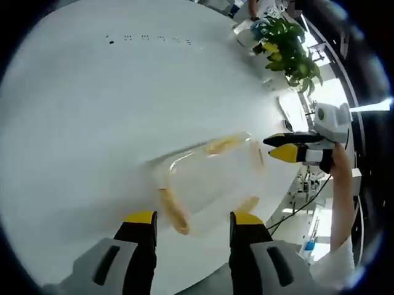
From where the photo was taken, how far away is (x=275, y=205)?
378 mm

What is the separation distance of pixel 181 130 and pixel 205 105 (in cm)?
8.2

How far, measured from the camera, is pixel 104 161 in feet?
0.497

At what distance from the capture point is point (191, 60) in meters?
0.260

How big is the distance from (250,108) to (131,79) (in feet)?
1.061

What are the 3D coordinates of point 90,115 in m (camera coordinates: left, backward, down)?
(0.158, -0.144, -0.056)

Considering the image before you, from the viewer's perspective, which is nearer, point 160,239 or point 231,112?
point 160,239

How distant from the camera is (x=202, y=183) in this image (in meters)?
0.231

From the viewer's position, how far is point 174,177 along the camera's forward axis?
0.204 metres

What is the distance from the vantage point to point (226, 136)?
0.911ft

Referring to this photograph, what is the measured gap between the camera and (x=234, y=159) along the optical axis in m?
0.281

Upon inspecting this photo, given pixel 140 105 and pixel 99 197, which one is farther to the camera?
pixel 140 105

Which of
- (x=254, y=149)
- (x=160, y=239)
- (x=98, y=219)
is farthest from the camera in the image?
(x=254, y=149)

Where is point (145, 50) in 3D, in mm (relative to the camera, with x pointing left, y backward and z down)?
(106, -200, -219)

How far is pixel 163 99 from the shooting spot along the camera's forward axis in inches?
8.35

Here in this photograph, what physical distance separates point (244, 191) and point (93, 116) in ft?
1.116

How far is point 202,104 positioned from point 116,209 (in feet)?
0.807
